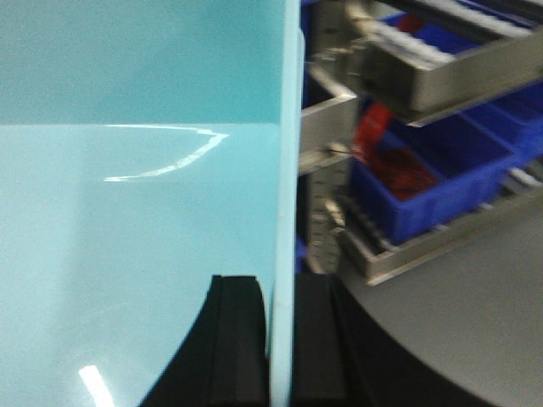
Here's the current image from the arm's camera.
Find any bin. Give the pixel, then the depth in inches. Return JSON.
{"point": [128, 213], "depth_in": 8.1}
